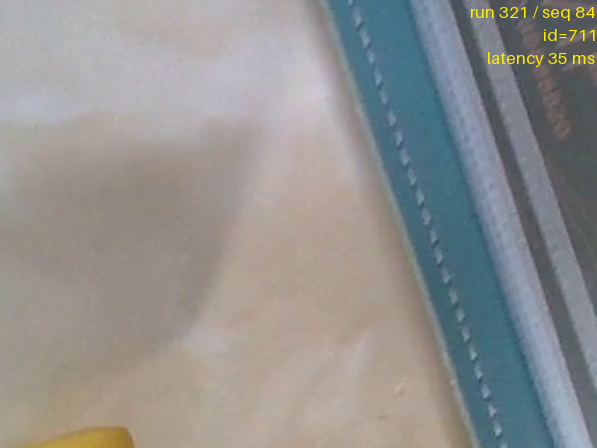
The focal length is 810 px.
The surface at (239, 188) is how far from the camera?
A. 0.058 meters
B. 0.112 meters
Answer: B.
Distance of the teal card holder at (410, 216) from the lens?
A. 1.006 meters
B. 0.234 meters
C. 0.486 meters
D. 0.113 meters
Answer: D.
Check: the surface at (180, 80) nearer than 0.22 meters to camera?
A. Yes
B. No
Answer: A.
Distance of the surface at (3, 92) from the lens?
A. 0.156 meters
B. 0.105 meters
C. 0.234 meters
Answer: B.
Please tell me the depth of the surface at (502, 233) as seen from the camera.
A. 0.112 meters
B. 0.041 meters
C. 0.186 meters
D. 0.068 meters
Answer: A.
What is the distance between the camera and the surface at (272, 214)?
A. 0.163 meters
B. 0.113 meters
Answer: B.
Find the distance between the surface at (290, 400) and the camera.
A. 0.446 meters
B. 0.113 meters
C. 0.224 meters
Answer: B.
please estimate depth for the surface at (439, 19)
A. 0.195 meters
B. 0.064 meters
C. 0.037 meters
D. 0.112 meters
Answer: D.
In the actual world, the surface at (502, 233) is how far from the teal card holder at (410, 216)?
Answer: 0.013 meters
